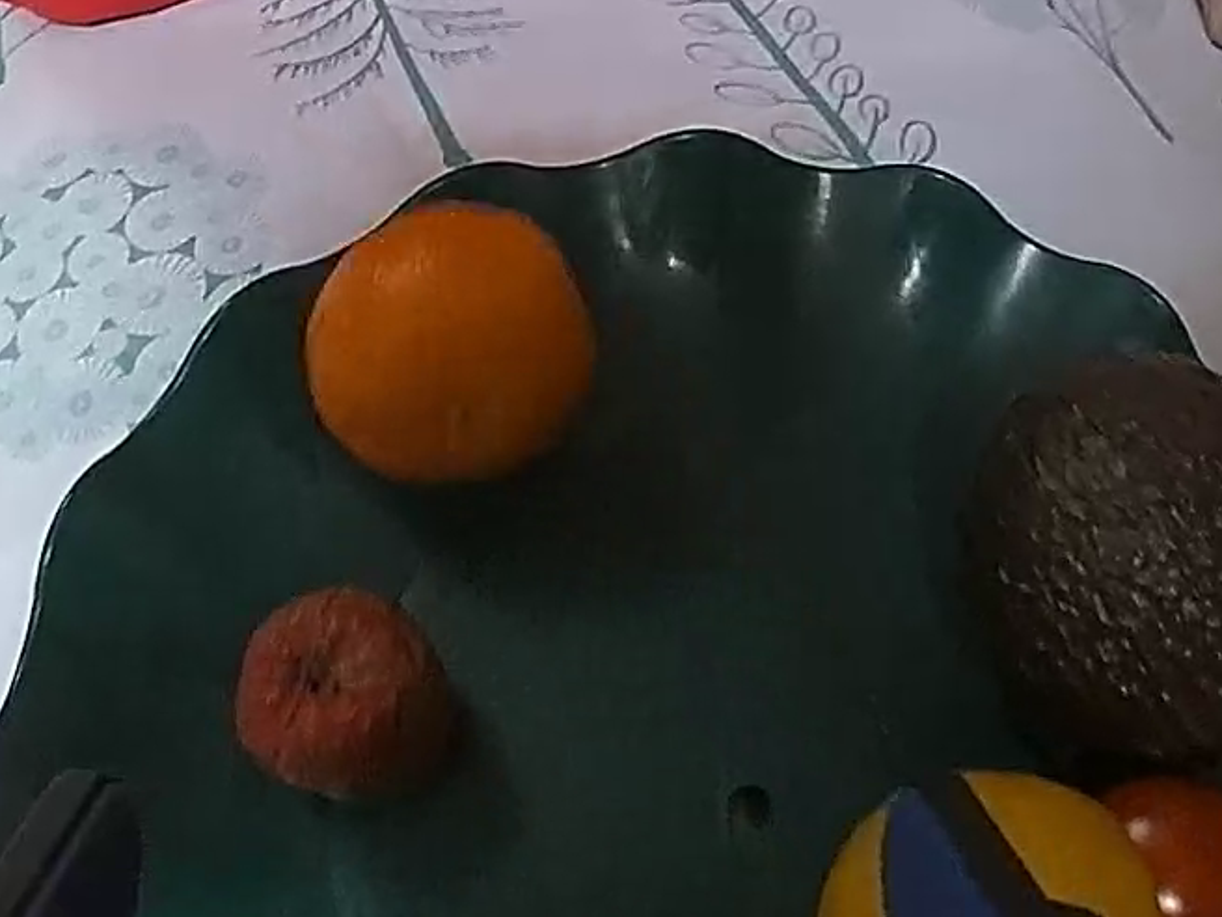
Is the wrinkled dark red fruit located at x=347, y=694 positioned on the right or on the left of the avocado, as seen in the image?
left
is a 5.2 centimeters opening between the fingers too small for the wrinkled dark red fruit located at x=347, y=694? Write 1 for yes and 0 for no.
0
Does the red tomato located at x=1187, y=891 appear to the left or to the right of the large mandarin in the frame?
right
